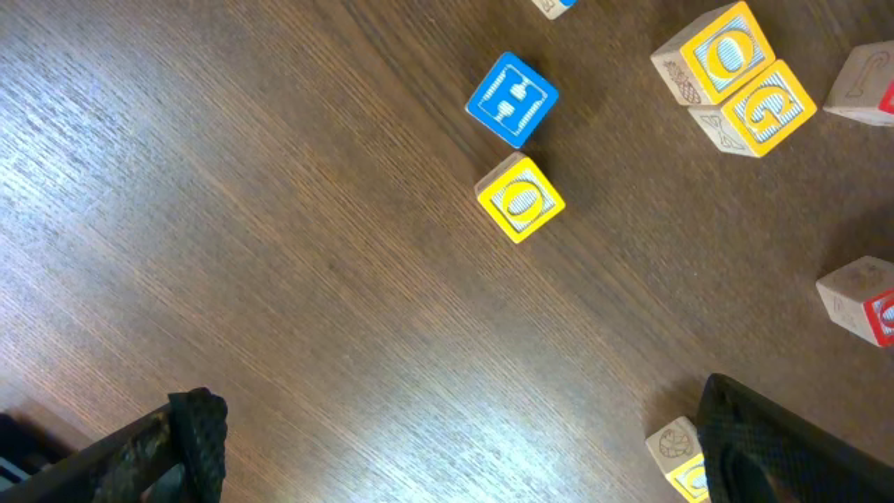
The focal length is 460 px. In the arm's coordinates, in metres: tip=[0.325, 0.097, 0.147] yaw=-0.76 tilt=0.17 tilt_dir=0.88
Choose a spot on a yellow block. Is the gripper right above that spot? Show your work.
Yellow block: at (520, 199)
Going straight down, the gripper lands at: (450, 232)
Error right in the picture ~ 0.032 m
Error up in the picture ~ 0.025 m
Picture right, in the arm's axes = (cos(yaw), sin(yaw)) = (cos(-0.76), sin(-0.76)) = (0.725, -0.689)
Picture up, in the arm's axes = (-sin(yaw), cos(yaw)) = (0.689, 0.725)
Move = error right * picture right + error up * picture up = 0.032 * (0.725, -0.689) + 0.025 * (0.689, 0.725) = (0.040, -0.004) m
Goal = tip + move = (0.325, 0.097) + (0.040, -0.004) = (0.365, 0.093) m
Distance to move = sqrt(0.040**2 + (-0.004)**2) = 0.040 m
Lined up (within 0.02 m)? 0.040 >= 0.02, so no
